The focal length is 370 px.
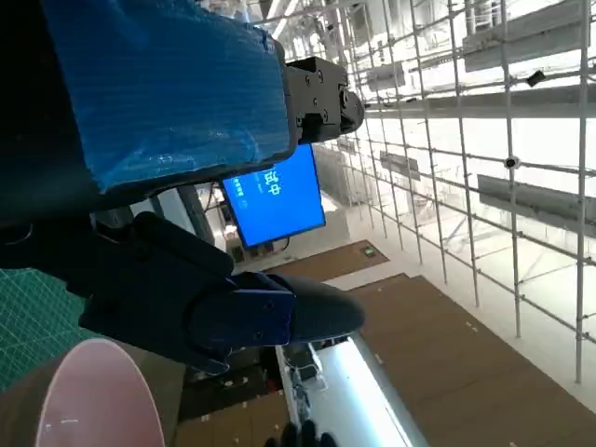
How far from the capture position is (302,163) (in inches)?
51.43

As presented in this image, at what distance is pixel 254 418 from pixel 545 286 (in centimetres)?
237.2

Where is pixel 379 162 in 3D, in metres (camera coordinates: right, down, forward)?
(1.068, -0.819, 4.726)

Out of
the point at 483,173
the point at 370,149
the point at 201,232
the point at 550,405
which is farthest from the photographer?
the point at 370,149

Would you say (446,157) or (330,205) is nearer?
(446,157)

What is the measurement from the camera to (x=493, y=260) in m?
3.309

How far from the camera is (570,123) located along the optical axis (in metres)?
2.258

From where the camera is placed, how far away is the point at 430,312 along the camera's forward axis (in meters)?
3.064

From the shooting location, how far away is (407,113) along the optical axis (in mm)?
3936

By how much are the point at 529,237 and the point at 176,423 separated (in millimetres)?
2917

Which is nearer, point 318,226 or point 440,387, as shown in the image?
point 318,226

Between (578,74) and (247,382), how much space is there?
2881 millimetres

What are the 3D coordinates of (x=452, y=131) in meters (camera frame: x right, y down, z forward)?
(1.450, -0.879, 3.396)

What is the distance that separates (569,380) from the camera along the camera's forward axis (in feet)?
7.535

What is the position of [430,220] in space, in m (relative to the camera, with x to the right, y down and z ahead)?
(1.498, -0.063, 4.084)

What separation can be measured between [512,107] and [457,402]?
81.06 inches

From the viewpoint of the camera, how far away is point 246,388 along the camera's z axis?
258.6cm

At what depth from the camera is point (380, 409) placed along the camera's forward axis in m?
2.470

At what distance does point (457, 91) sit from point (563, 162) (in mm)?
1095

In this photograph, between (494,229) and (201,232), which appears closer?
(201,232)

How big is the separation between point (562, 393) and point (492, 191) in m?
1.598

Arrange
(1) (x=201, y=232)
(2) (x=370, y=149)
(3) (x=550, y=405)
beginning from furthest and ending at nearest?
(2) (x=370, y=149)
(3) (x=550, y=405)
(1) (x=201, y=232)

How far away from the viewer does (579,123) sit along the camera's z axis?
2.152 meters
